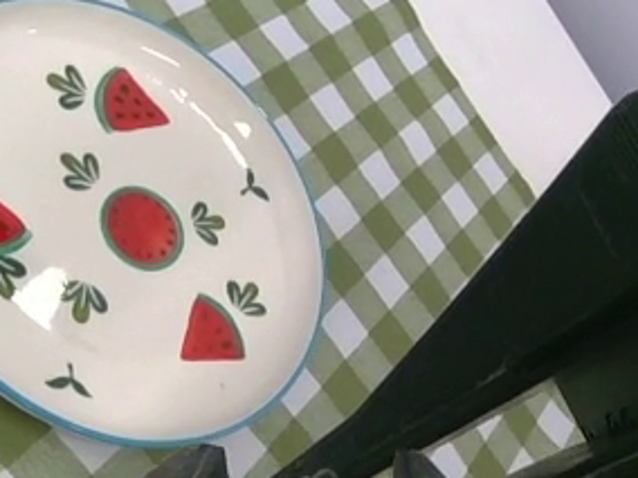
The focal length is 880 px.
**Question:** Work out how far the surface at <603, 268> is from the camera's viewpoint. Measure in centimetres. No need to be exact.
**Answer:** Around 13 centimetres.

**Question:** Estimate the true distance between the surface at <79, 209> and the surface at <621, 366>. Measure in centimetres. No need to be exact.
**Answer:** Around 27 centimetres.

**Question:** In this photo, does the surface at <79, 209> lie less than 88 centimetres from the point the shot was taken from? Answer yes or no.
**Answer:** Yes.

